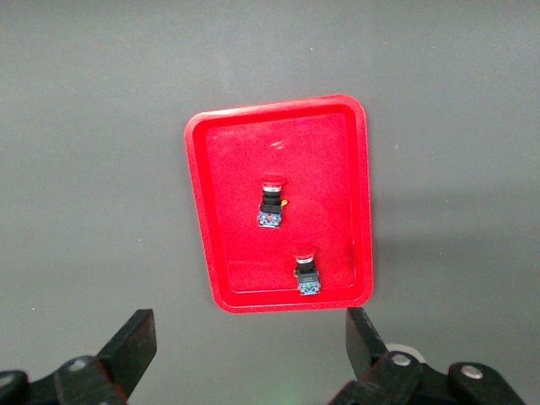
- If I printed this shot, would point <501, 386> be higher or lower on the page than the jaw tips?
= lower
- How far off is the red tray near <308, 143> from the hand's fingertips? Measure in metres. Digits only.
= 0.374
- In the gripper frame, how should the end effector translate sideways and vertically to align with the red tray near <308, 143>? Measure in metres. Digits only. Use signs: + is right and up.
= [0.064, 0.127]
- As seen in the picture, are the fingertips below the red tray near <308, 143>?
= yes
